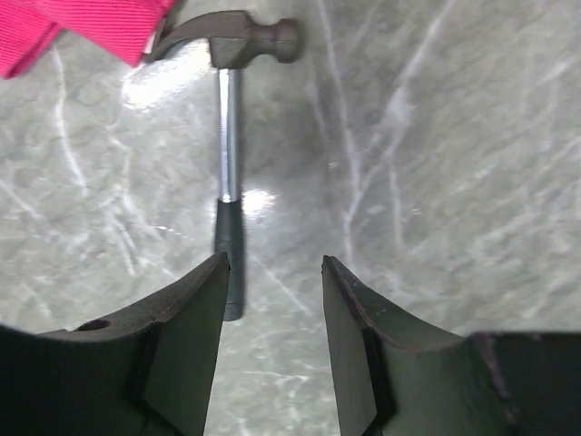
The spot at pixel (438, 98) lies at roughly 0.17 metres from the camera.
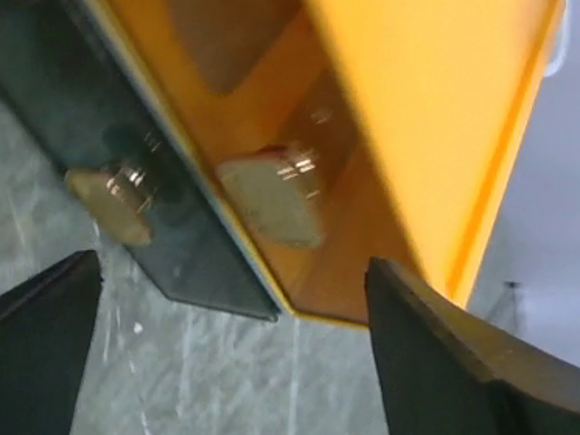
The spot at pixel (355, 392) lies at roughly 0.48 metres from the camera.
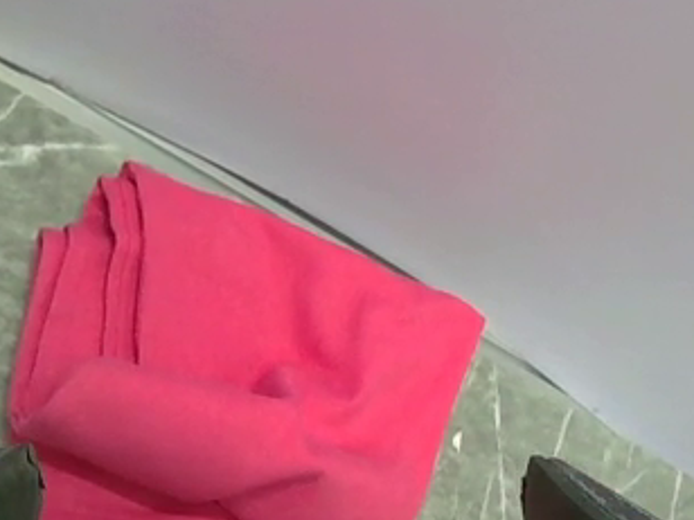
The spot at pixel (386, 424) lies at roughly 0.56 metres from the camera.
